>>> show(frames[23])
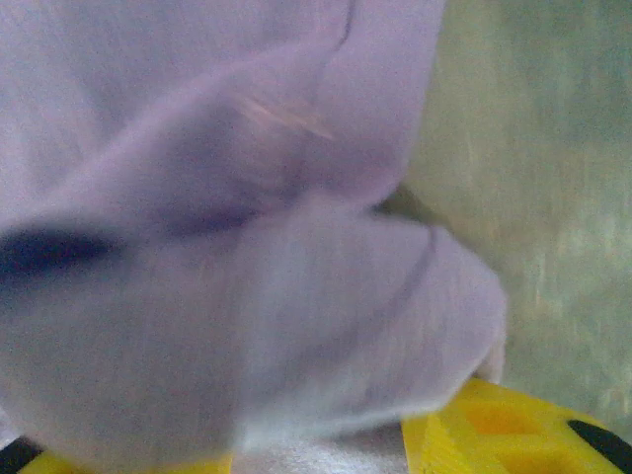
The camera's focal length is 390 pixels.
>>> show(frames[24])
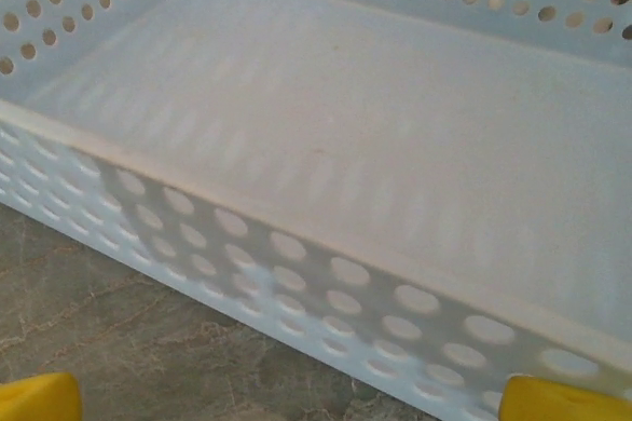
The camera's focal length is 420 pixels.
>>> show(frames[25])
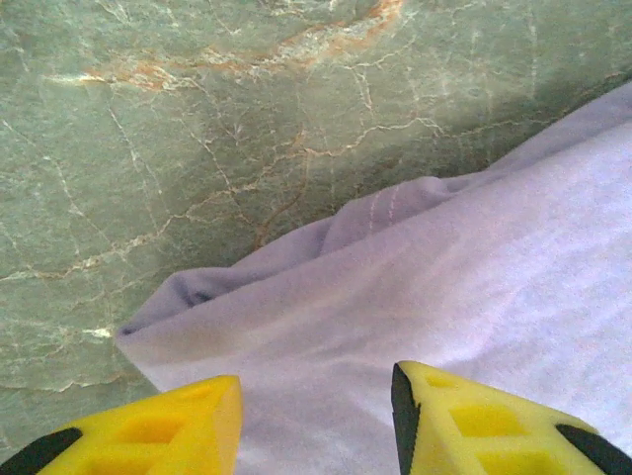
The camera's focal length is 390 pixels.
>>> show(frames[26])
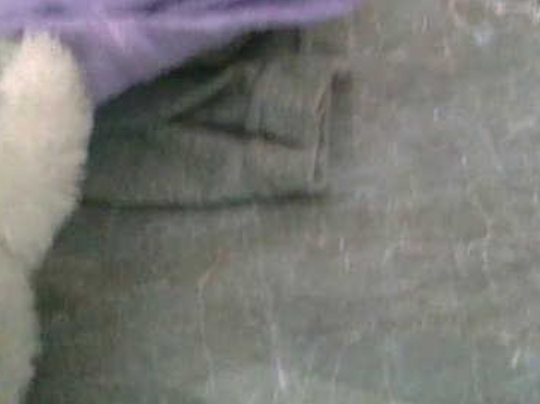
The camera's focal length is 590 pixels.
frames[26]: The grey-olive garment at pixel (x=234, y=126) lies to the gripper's left.
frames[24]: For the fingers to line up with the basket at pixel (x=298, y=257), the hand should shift 1 millimetre right.
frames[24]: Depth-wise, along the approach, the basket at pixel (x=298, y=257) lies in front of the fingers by 14 millimetres.
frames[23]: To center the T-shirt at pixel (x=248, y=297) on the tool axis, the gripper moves 13 millimetres left and 31 millimetres up.
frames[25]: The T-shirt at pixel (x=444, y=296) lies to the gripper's right.
